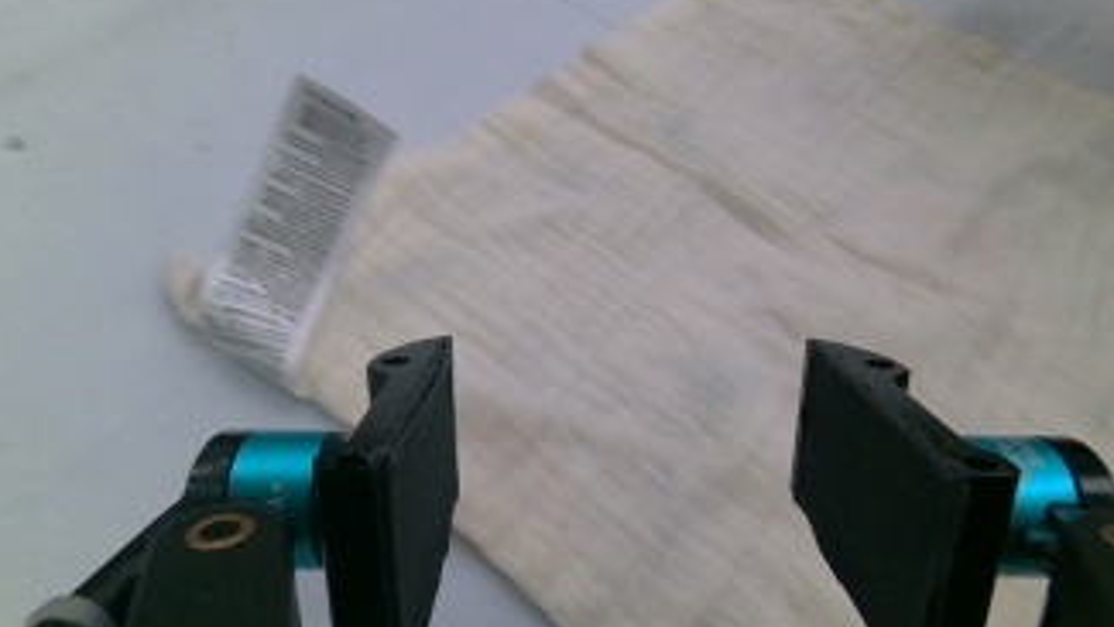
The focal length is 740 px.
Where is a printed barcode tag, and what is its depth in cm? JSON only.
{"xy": [265, 289], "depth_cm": 20.3}
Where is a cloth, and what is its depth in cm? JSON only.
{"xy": [790, 173], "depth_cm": 26.3}
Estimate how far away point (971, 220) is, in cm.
25.7
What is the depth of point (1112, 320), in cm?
23.5
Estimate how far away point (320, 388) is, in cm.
19.6
